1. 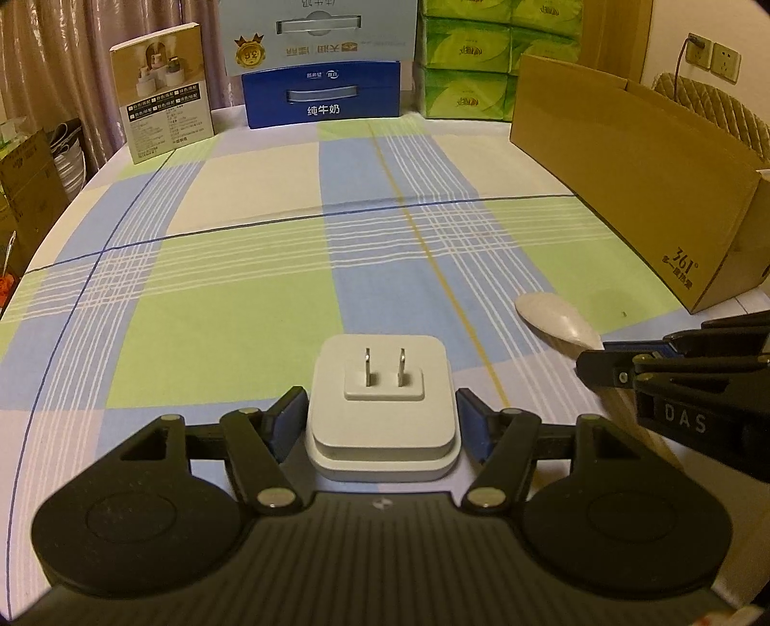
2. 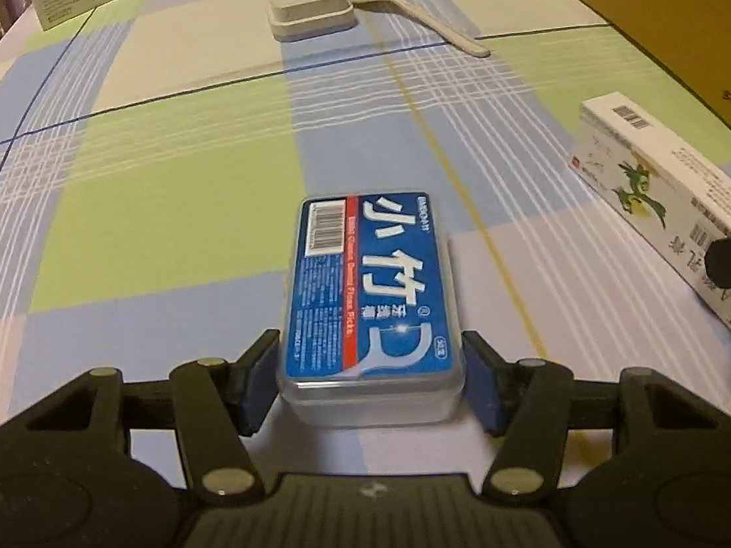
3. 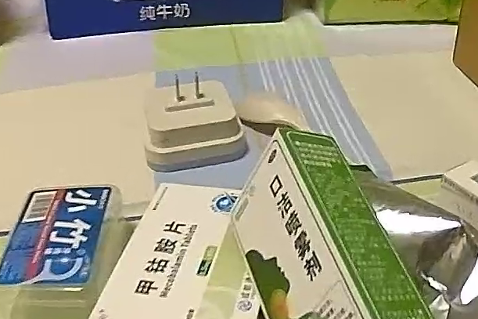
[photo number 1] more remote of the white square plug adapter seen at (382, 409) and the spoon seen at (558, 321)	the spoon
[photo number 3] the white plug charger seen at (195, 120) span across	56mm
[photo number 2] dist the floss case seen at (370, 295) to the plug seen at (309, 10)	262mm
